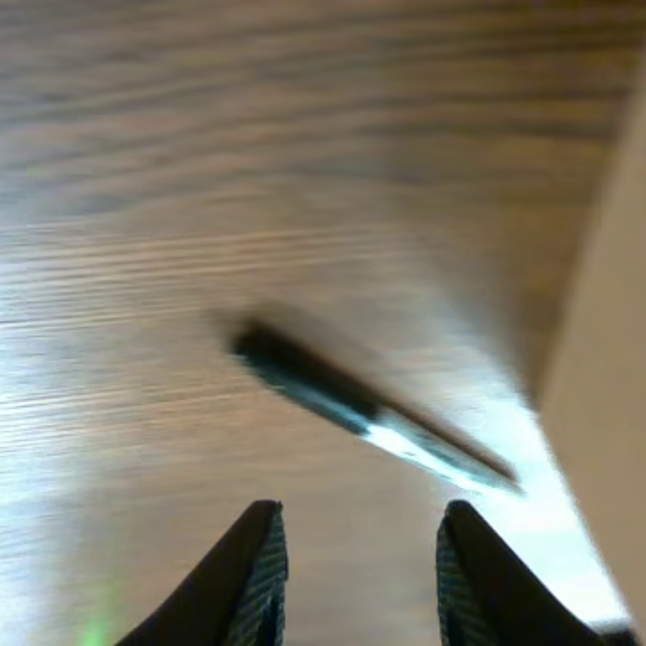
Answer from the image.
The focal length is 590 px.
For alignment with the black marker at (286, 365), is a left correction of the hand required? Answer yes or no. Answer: Yes.
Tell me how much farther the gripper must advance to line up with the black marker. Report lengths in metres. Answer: Approximately 0.070 m.
